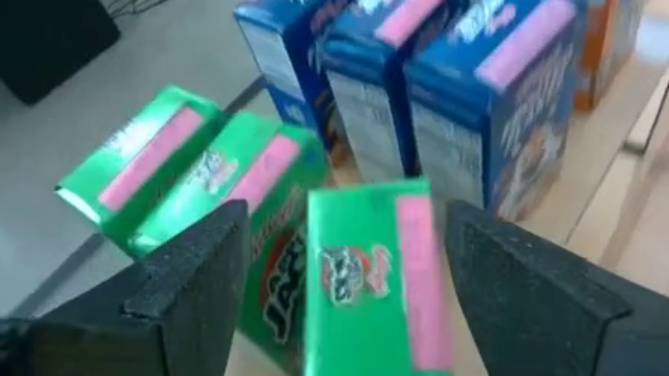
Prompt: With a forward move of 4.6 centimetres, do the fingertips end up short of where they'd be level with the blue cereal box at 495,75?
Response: yes

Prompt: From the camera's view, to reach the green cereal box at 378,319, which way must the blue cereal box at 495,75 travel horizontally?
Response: left

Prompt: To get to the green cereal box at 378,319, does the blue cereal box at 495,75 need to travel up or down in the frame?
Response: down

